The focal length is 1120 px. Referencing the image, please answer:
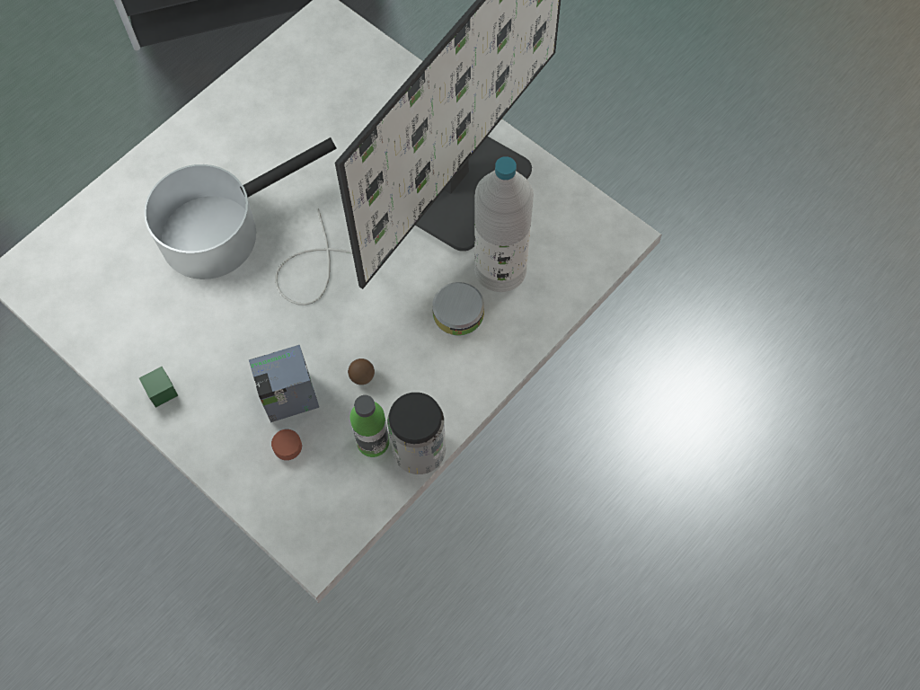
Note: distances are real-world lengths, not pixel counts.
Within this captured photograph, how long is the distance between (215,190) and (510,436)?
1.095 m

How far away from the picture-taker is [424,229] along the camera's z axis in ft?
6.310

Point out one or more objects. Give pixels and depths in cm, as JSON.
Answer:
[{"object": "jar", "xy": [417, 433], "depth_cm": 161.7}]

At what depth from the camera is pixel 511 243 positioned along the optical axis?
5.698 feet

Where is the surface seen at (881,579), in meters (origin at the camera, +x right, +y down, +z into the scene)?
(0.976, 0.542, 2.600)

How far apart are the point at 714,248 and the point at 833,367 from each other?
43.4 cm

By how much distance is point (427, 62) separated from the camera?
1549 mm

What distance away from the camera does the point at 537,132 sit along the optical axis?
3130 millimetres

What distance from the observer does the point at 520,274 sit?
1.851m

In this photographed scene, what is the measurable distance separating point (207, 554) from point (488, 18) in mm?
1526

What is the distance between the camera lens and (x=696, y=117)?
3146 millimetres

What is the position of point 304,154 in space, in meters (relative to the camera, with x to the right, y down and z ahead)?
(-0.258, -0.316, 1.860)

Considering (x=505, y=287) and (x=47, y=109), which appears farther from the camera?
(x=47, y=109)

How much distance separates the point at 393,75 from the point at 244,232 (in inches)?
17.47

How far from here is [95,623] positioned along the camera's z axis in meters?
2.574

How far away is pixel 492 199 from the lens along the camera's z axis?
1653 millimetres

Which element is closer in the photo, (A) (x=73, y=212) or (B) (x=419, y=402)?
(B) (x=419, y=402)

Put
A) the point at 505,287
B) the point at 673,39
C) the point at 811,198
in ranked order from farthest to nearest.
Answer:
the point at 673,39
the point at 811,198
the point at 505,287
